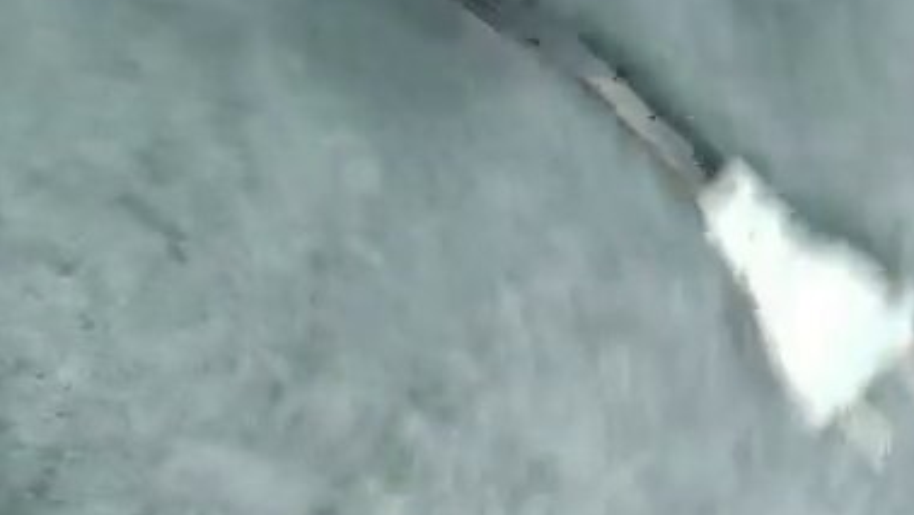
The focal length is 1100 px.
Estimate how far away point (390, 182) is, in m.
0.18
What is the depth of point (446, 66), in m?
0.17
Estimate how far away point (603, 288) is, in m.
0.19
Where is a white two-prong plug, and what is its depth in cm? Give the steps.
Position in the image: (832, 315)
Edge pixels: (762, 337), (883, 271)
Size in the image = √((883 − 762)² + (337 − 271)²) = 138 px
Real size ≈ 2.4 cm
Distance from the camera = focal length × real size / size in the image = 1100 × 2.4 / 138 = 19.1 cm
